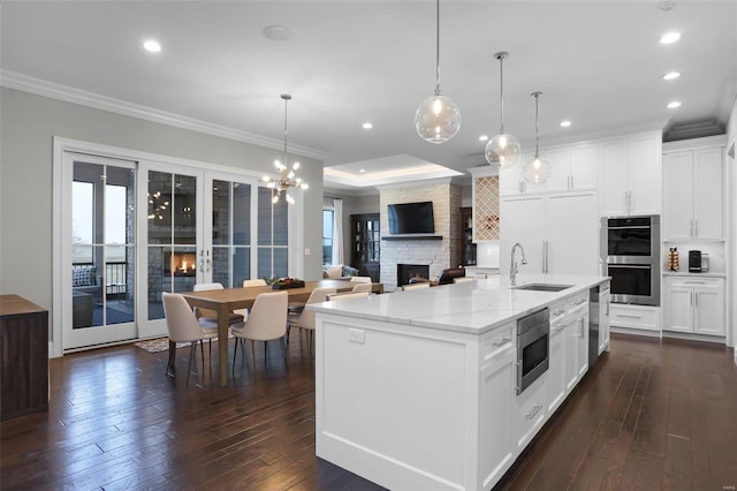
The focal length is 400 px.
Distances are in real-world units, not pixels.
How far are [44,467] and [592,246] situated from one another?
6.22m

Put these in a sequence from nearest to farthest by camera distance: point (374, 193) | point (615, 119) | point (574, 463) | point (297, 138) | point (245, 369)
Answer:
point (574, 463) → point (245, 369) → point (615, 119) → point (297, 138) → point (374, 193)

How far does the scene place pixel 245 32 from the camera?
3.14 m

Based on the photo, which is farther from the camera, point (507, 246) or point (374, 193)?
point (374, 193)

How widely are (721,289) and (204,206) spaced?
6.84 meters

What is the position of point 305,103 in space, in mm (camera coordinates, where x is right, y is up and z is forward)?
(-731, 1656, 4672)

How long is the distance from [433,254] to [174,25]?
7.63 metres

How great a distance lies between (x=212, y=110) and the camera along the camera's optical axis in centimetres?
491

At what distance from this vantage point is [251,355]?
4430 mm

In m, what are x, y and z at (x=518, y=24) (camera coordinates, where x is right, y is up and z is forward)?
(1.13, 1.66, 3.03)

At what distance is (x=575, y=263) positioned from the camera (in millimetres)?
5879

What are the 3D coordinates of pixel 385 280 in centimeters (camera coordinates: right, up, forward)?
(45, -94, 1076)

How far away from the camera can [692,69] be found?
12.4 ft

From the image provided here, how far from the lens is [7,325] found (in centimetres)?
273

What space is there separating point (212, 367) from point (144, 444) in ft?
5.10

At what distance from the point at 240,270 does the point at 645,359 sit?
5.28 meters

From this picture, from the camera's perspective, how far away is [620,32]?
10.3 ft

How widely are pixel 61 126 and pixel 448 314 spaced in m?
4.63

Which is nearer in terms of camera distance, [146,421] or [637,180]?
[146,421]

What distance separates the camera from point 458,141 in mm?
6320

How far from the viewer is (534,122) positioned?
5.38m

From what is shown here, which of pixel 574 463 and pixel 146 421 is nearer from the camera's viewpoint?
pixel 574 463

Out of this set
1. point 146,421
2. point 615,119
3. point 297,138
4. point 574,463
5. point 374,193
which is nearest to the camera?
point 574,463
